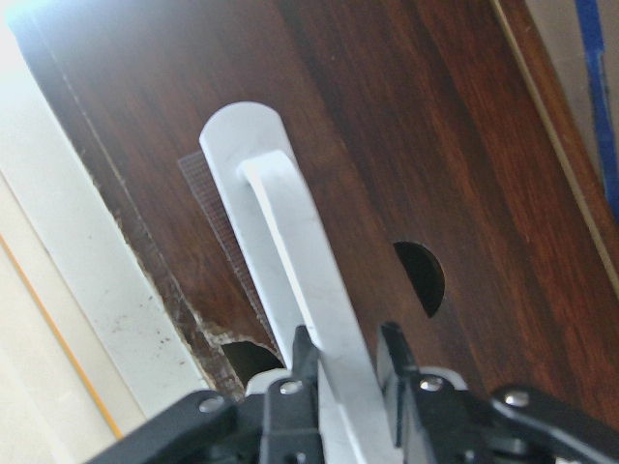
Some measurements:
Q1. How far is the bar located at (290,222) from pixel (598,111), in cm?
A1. approx. 15.7 cm

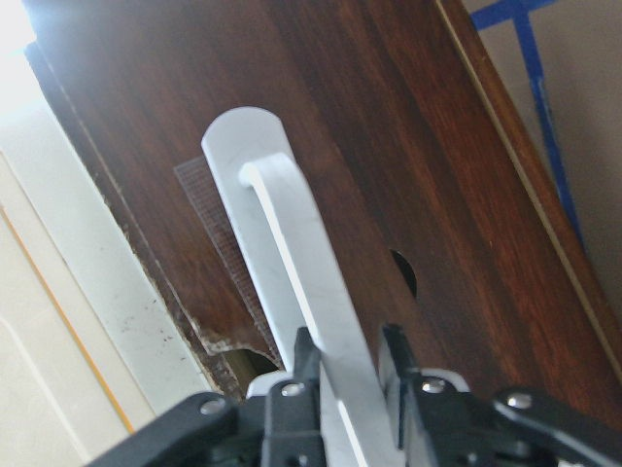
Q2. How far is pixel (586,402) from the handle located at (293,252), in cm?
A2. approx. 21.7 cm

